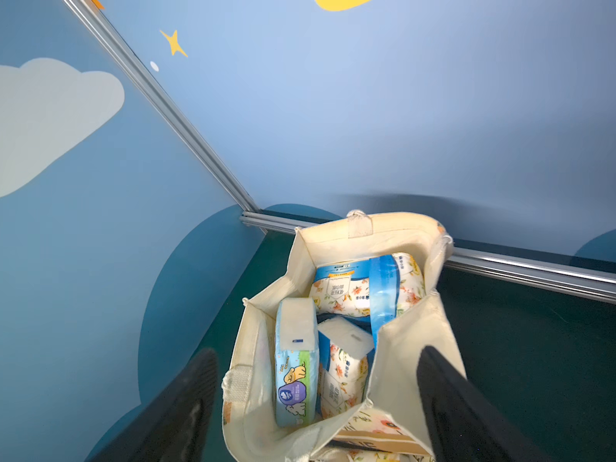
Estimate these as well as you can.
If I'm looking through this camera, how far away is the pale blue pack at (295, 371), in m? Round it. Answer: about 0.35 m
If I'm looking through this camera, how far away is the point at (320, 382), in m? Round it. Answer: about 0.41 m
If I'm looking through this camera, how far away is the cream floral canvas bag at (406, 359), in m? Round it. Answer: about 0.29 m
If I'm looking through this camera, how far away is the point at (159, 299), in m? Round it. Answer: about 0.70 m
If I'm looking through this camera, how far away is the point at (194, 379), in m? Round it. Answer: about 0.08 m
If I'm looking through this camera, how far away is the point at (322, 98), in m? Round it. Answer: about 0.42 m
